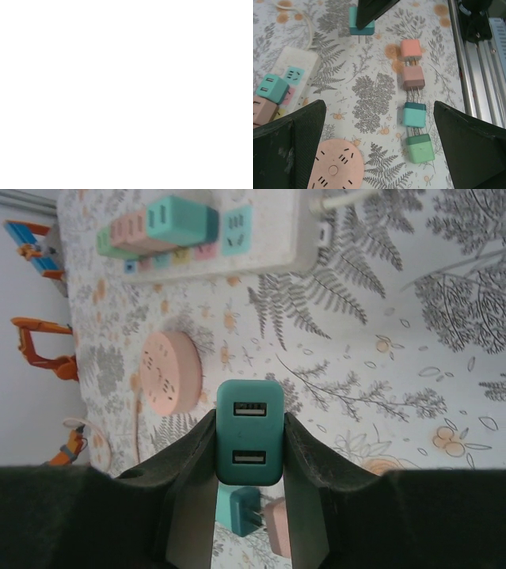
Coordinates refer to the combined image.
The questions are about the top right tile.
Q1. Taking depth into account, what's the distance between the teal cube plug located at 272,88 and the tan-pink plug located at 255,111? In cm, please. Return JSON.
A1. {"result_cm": 4.2}

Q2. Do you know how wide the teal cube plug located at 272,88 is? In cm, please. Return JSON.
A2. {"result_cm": 4.6}

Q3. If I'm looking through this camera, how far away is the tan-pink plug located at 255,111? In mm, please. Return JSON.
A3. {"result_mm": 273}

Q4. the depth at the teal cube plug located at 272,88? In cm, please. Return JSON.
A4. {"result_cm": 28.7}

